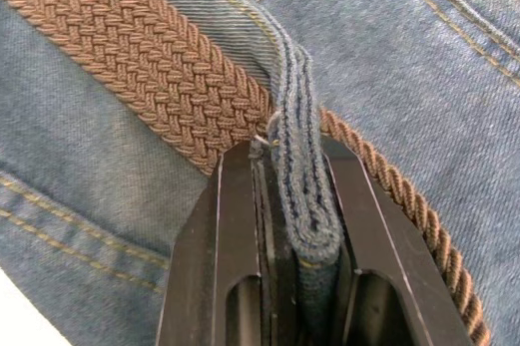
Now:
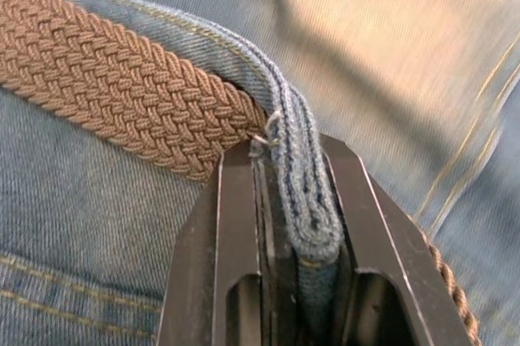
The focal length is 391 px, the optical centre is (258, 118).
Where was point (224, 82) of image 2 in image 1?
moved
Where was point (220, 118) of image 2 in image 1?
moved
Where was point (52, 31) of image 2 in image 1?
moved
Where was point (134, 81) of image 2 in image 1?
moved
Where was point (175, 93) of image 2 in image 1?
moved
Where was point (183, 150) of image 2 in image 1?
moved
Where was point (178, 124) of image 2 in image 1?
moved
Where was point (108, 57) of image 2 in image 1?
moved
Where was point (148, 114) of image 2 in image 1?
moved
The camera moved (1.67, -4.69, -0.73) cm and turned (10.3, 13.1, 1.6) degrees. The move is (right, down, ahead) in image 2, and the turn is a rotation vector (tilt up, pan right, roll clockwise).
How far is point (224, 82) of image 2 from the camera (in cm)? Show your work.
In image 1: it moved, so can't triangulate
Depth by eye ≈ 9.9 cm
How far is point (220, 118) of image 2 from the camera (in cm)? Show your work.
In image 1: it moved, so can't triangulate
Depth by eye ≈ 9.6 cm
